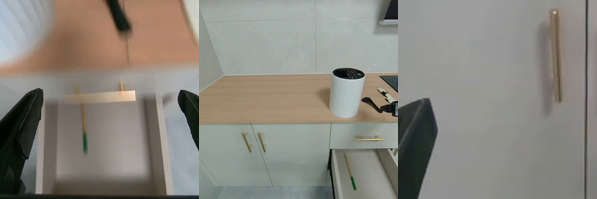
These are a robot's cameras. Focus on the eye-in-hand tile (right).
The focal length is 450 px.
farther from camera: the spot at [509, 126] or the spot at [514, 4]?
spot at [509, 126]
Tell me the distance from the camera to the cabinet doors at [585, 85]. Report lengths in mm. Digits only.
654
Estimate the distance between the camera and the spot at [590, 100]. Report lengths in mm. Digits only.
669
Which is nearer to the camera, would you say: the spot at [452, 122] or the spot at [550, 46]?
spot at [550, 46]
